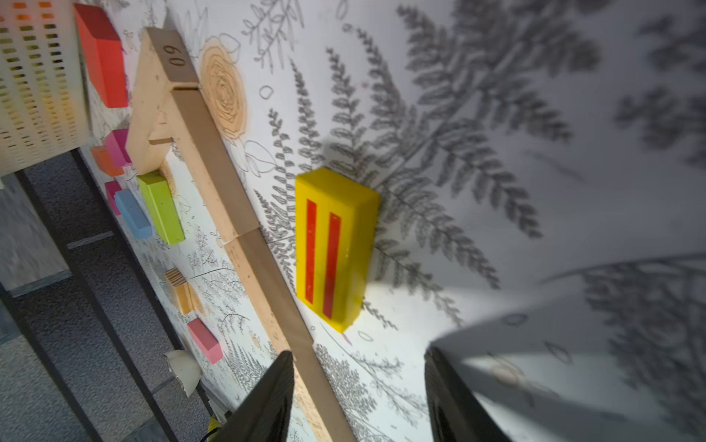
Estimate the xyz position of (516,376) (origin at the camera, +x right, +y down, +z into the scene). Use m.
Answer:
(0.051, 0.045, 0.078)

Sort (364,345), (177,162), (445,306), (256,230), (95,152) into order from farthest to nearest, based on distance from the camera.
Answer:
(95,152)
(177,162)
(256,230)
(364,345)
(445,306)

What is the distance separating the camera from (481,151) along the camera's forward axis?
6.3cm

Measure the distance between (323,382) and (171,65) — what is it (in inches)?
7.27

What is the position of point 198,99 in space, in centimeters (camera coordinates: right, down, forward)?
(-8.4, -6.1, 13.1)

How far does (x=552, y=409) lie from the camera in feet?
0.245

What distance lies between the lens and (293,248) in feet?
0.428

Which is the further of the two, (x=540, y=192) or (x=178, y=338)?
(x=178, y=338)

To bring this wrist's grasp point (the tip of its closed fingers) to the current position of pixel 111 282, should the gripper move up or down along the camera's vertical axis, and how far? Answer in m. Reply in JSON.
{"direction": "down", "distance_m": 0.075}

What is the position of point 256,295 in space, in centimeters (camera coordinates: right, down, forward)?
(-5.9, 4.0, 14.5)

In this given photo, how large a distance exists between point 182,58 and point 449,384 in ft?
0.585

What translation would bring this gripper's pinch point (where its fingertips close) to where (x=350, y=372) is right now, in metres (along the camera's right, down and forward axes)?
(-0.004, 0.028, 0.045)

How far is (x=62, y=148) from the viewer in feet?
1.116

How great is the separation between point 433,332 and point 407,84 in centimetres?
7.9

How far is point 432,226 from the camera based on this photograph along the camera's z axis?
7.8cm

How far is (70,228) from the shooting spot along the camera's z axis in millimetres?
524

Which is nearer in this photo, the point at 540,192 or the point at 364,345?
the point at 540,192

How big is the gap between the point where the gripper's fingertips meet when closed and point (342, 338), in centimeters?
3.9

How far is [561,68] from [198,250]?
28.3 centimetres

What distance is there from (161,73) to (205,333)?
322mm

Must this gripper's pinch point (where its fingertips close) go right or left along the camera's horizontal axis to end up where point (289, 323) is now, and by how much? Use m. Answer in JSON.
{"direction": "left", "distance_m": 0.040}

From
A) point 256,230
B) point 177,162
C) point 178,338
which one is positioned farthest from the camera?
point 178,338

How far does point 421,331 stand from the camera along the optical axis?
96 millimetres

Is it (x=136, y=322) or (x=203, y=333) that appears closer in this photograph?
(x=203, y=333)

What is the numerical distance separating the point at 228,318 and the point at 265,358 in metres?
0.064

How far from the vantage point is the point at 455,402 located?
0.228 ft

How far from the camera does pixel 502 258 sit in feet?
0.225
